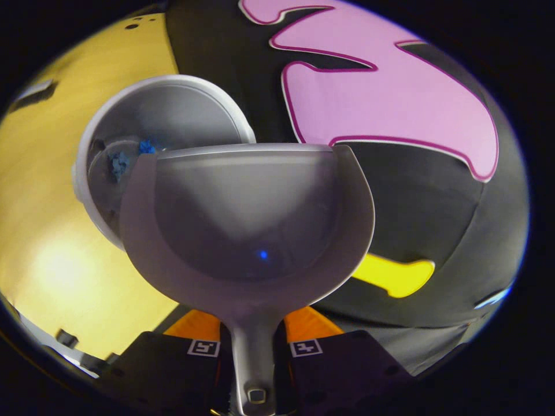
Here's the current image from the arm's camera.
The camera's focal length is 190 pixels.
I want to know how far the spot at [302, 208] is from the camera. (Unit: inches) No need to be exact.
About 6 inches.
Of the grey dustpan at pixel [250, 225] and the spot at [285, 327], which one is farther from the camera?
The grey dustpan at pixel [250, 225].
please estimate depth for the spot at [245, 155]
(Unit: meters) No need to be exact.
About 0.16 meters.
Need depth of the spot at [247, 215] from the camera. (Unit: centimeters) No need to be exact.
About 15 centimeters.
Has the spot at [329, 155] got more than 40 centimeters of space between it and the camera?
No.
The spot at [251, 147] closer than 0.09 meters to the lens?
No.
